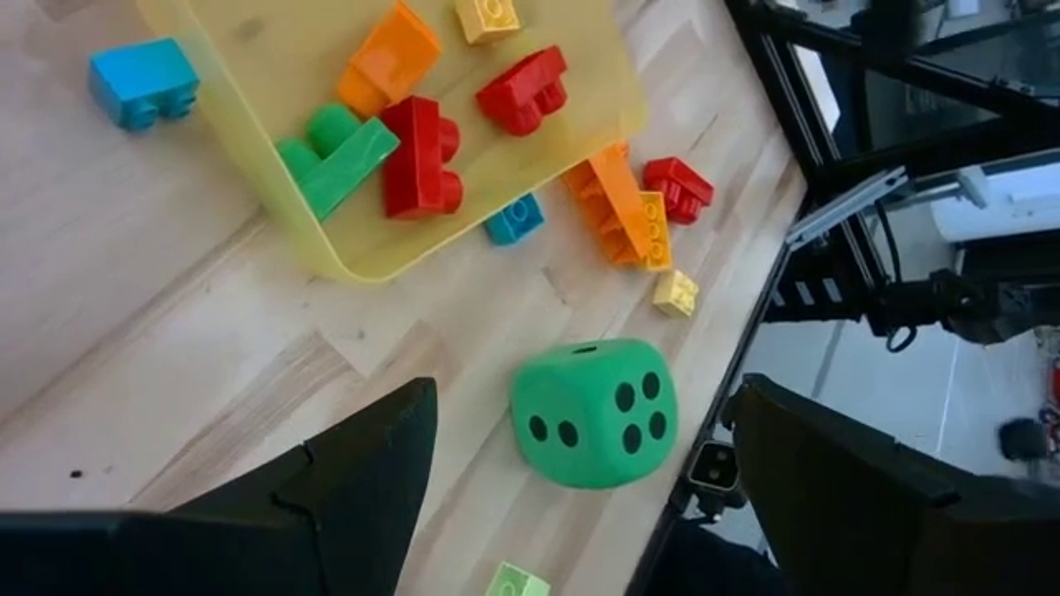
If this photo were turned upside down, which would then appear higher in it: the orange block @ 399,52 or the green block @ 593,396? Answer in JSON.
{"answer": "the green block"}
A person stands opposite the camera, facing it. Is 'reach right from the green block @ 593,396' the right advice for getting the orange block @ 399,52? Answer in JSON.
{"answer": "yes"}
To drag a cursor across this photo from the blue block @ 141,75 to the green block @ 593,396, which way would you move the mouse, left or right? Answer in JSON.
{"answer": "right"}
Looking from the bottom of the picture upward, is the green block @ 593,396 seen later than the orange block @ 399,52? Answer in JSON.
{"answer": "no"}
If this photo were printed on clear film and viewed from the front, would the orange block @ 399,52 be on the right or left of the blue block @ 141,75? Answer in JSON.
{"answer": "right"}
